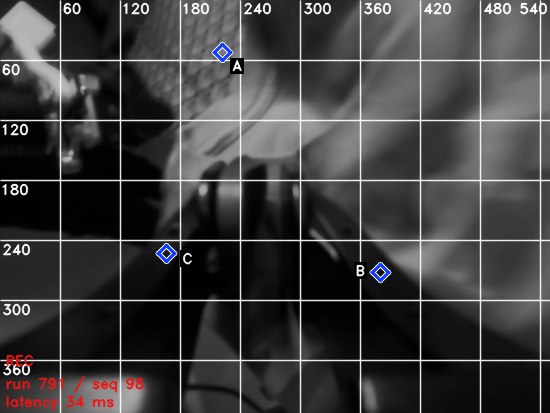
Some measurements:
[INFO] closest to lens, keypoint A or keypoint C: Keypoint C
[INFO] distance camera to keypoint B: 7 centimetres
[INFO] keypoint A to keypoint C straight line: 29 centimetres
